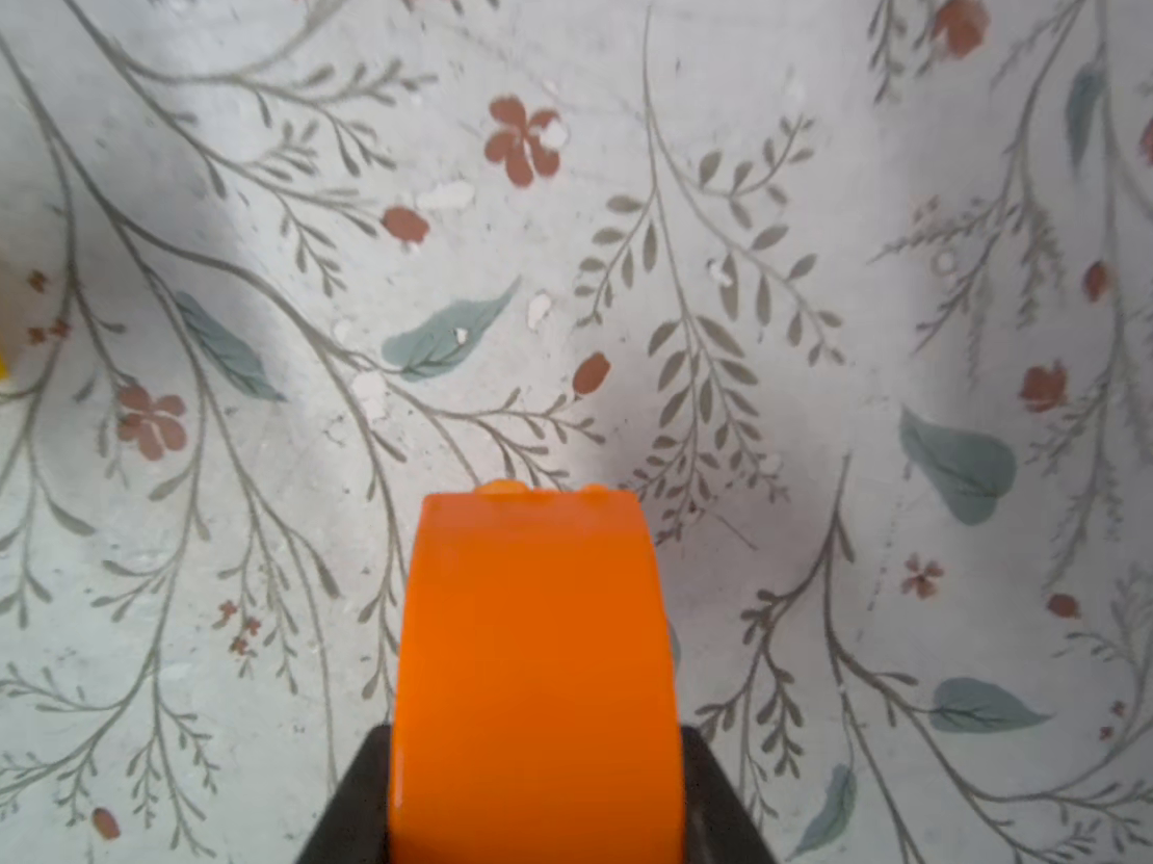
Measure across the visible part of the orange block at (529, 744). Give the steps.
Actual span ≈ 3.2 cm
Edge pixels: (392, 747), (679, 742)
Apparent span = √((679 − 392)² + (747 − 742)²) = 287 px
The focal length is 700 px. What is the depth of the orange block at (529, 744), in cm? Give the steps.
Distance from the camera = focal length × actual span ÷ apparent span = 700 × 3.2 ÷ 287 = 7.8 cm
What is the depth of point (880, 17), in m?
0.145
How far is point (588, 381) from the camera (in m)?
0.154
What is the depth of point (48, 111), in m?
0.137
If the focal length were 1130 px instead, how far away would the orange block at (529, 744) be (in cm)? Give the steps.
Distance from the camera = focal length × actual span ÷ apparent span = 1130 × 3.2 ÷ 287 = 12.6 cm
